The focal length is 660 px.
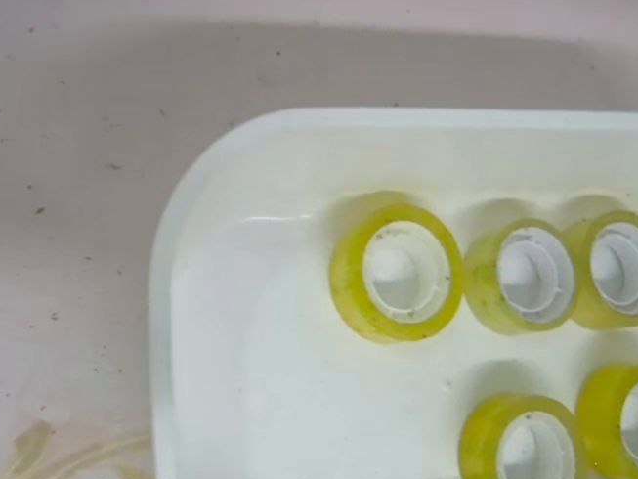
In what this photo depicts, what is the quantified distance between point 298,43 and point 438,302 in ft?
0.362

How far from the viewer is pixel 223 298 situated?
0.239m

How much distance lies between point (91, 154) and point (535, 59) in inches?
7.77

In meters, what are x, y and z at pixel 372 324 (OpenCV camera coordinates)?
(0.018, 0.029, 0.241)

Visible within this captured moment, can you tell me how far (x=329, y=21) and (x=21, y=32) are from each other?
0.392 feet

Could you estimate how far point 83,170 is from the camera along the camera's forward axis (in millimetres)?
231

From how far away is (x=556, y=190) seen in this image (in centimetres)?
28.9

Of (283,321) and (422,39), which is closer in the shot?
(283,321)

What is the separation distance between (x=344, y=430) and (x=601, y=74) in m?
0.195

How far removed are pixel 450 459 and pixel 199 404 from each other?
102 mm

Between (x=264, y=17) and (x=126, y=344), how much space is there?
5.18 inches

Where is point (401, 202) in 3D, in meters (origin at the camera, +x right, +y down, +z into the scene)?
(0.031, -0.013, 0.268)

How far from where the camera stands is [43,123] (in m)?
0.229

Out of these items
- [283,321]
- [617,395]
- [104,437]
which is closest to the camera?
[104,437]

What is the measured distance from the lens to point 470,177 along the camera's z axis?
262 millimetres

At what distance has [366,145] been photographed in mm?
214

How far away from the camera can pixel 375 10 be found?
284 millimetres

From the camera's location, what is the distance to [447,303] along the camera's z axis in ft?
0.821

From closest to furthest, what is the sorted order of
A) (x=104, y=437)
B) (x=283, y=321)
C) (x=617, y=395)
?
(x=104, y=437)
(x=283, y=321)
(x=617, y=395)

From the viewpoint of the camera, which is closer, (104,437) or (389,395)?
(104,437)

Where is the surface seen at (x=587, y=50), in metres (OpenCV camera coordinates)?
(0.119, -0.079, 0.319)

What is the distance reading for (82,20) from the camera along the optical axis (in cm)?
24.0

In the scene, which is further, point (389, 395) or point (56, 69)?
point (389, 395)
